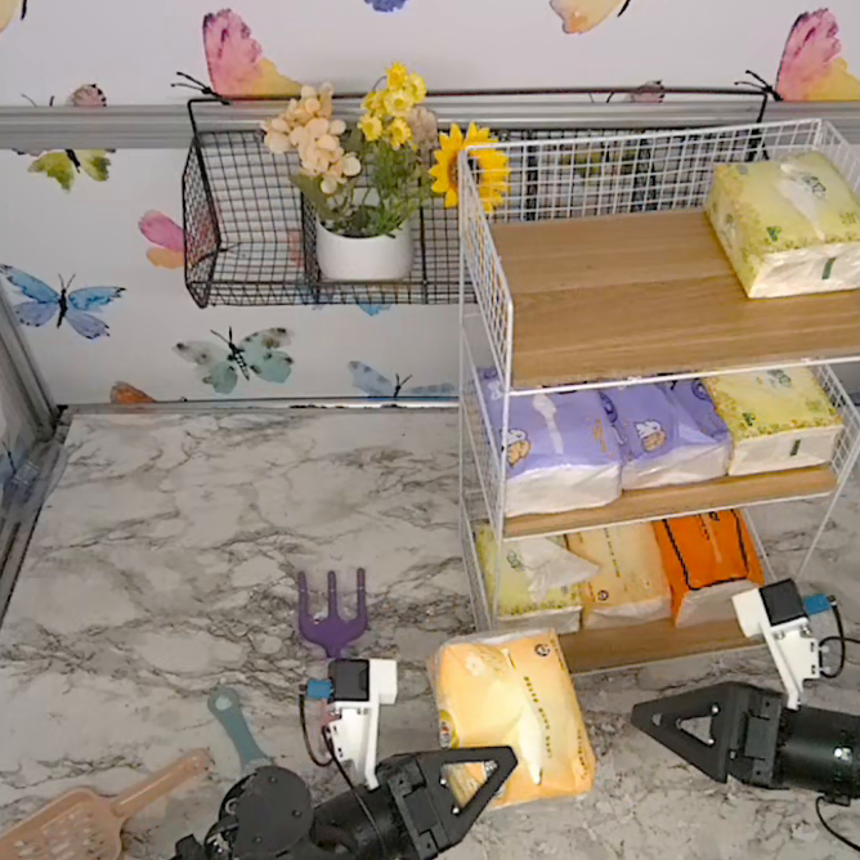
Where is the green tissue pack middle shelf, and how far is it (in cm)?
(791, 420), 80.1 cm
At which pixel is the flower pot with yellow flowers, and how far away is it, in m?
(358, 171), 0.867 m
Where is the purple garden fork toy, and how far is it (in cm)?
(334, 632), 102.9 cm
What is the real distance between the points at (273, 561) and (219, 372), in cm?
29.2
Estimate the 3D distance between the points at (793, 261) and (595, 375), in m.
0.171
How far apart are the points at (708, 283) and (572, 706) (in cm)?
33.9
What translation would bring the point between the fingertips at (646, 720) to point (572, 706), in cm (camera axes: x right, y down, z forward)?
-5.6, -1.2, -0.7
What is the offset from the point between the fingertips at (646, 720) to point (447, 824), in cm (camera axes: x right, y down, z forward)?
-14.8, 5.6, -6.7
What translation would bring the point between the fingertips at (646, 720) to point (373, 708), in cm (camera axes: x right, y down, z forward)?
-20.0, -1.7, -4.2
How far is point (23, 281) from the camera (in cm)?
111.6
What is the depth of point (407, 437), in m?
1.208
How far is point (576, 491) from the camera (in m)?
0.783
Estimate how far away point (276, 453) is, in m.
1.200
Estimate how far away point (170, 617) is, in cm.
104.1
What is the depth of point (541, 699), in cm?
70.7
